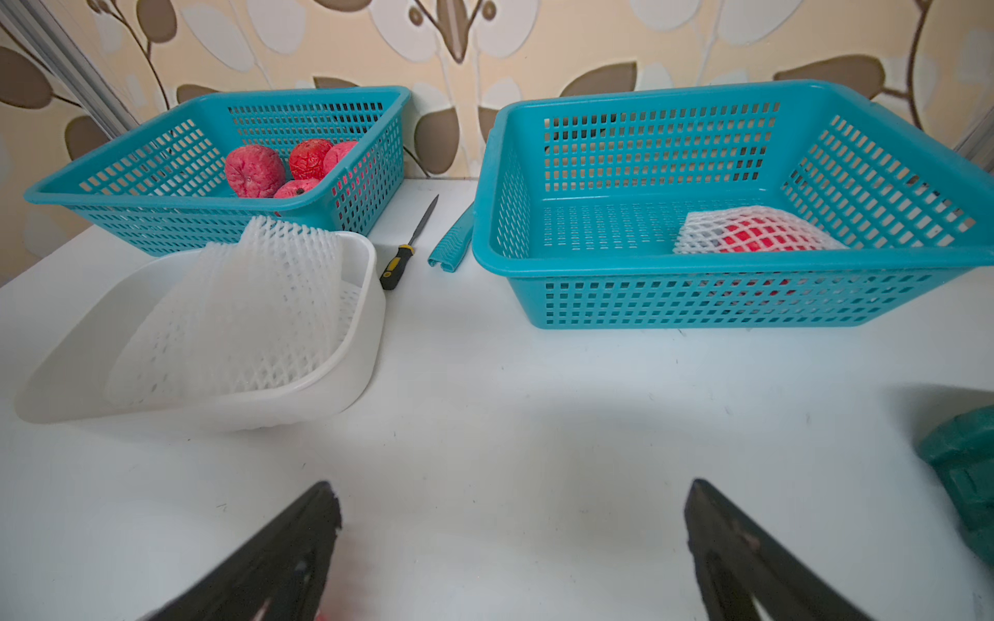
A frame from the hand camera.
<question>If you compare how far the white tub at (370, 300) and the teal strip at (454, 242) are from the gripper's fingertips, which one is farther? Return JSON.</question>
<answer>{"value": "teal strip"}</answer>
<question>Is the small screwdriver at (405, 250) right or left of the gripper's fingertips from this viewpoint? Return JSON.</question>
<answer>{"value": "left"}</answer>
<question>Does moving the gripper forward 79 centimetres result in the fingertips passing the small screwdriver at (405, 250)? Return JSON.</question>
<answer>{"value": true}</answer>
